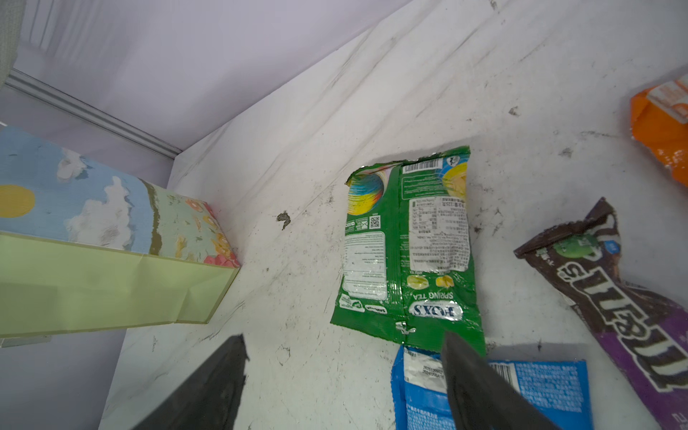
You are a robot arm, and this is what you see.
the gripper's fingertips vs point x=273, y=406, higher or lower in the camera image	higher
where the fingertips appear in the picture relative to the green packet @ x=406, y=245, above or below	below
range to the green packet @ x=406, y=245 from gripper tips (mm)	134
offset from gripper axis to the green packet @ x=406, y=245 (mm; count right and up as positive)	(61, -36)
